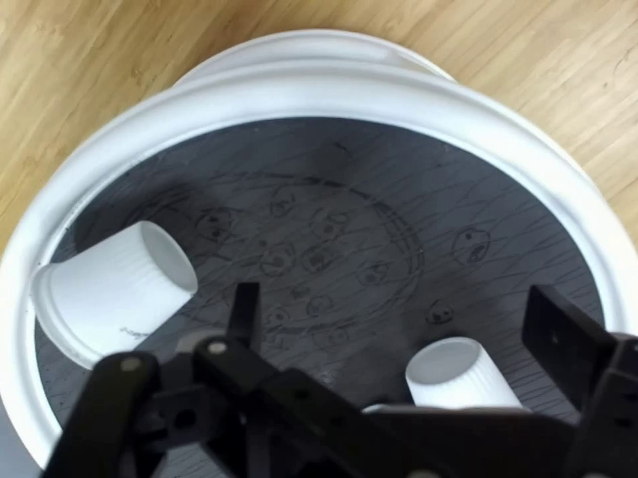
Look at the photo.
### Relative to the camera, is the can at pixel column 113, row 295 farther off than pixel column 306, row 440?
Yes

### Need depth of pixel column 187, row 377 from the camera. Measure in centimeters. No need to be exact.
11 centimeters

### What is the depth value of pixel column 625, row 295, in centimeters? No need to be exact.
20 centimeters

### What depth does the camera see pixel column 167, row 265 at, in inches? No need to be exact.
7 inches

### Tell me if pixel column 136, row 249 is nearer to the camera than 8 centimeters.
No

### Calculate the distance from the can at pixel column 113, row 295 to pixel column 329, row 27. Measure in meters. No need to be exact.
0.23 meters

